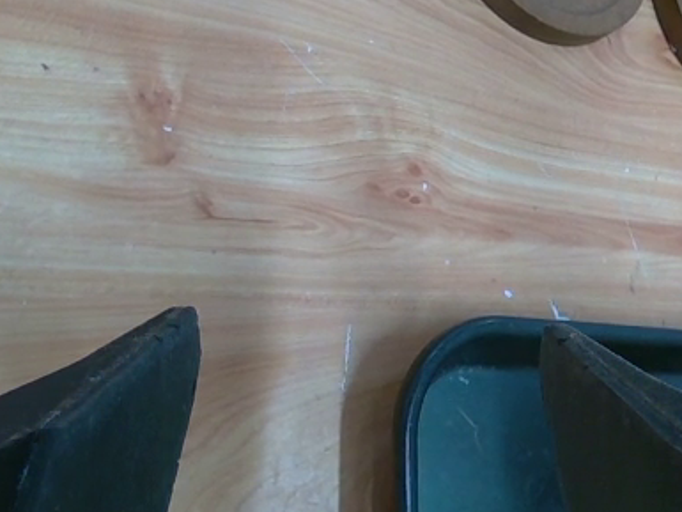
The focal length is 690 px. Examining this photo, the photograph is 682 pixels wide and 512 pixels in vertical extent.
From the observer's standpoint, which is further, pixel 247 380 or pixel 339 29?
pixel 339 29

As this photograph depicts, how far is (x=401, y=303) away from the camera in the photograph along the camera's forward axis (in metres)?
0.238

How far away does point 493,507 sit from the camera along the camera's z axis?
0.237 meters

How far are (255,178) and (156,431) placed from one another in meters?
0.115

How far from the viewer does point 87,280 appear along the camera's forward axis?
198 mm

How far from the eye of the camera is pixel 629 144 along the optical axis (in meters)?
0.299

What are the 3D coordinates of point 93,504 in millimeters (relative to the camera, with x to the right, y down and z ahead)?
(-34, 34, 97)

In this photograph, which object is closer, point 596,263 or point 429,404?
point 429,404

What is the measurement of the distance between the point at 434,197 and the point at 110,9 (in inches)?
4.89

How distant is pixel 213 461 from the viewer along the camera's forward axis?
203 mm

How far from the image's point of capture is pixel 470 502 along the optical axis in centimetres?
23.4

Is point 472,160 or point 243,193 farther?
point 472,160

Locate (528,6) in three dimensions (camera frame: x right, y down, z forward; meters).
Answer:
(0.076, -0.101, 0.275)

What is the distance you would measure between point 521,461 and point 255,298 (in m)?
0.113

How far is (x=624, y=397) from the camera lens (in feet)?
0.321

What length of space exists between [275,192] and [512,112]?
0.109 metres

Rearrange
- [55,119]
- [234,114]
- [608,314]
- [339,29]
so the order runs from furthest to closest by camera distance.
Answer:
[608,314]
[339,29]
[234,114]
[55,119]

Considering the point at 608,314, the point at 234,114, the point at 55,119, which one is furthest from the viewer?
the point at 608,314

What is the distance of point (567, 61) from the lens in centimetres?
29.2

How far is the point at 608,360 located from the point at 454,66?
177 millimetres

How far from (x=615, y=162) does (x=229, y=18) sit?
0.565 feet

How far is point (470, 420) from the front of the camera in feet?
0.784

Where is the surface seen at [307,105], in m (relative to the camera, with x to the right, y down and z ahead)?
(-0.011, -0.051, 0.236)
